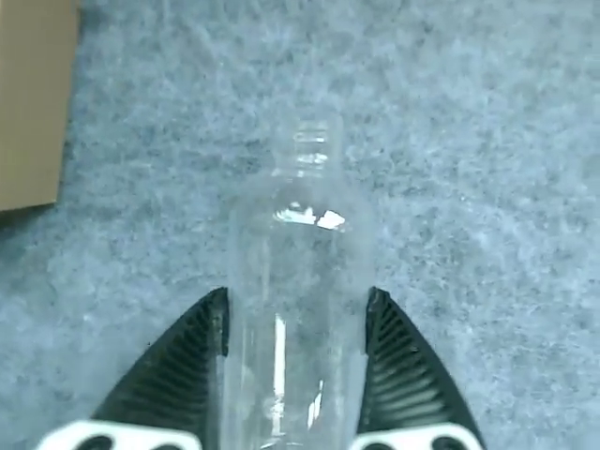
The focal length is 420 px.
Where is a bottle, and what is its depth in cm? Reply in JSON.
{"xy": [301, 229], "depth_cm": 12.8}
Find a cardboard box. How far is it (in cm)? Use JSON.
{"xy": [38, 28], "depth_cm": 10.1}
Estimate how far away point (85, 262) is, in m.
0.13
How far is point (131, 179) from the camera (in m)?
0.13
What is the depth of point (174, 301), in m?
0.13
